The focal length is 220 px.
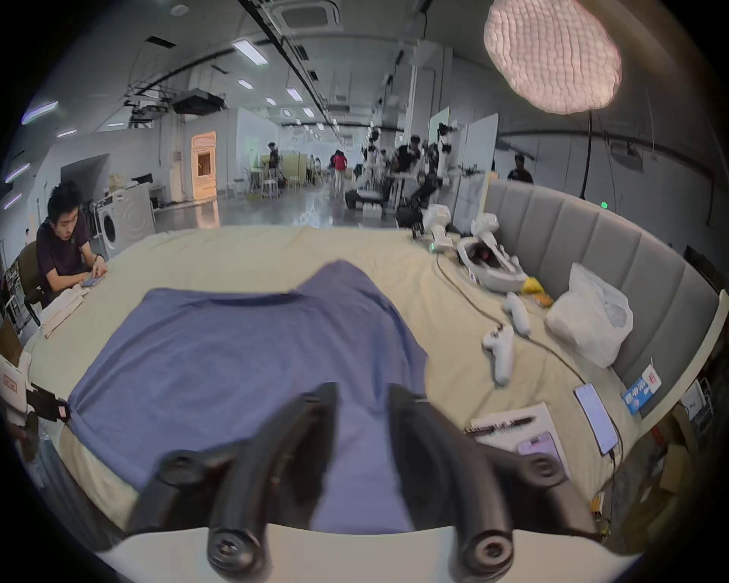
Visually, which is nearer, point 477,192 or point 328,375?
point 328,375

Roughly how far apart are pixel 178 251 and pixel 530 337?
1.202 meters

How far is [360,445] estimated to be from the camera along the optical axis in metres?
0.218

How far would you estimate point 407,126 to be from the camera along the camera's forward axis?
4.577 meters

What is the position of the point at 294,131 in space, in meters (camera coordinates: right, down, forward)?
(-2.284, -5.225, 5.548)

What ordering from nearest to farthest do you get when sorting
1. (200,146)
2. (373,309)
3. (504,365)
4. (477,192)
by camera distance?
(504,365)
(373,309)
(477,192)
(200,146)

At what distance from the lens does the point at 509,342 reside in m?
0.339

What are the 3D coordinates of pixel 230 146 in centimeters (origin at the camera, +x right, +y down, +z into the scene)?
(-404.0, -437.4, 469.7)

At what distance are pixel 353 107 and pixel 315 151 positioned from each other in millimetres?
1984

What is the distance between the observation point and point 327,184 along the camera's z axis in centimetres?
598.8

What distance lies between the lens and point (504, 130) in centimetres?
502.1

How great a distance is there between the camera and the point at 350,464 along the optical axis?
7.73 inches

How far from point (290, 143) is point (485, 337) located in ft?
25.294

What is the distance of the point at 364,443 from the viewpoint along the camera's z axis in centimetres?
22.0

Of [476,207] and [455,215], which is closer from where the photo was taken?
[476,207]

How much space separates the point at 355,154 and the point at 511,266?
6.720 m

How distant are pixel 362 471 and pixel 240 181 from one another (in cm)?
709.0

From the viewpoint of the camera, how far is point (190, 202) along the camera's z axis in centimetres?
462.2

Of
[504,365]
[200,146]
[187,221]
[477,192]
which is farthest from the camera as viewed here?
[200,146]

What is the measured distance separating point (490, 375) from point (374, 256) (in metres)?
0.511

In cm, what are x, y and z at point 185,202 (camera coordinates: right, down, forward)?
(-555.3, -276.8, 477.4)

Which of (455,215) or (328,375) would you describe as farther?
(455,215)

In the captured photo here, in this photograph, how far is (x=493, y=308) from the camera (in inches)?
19.60
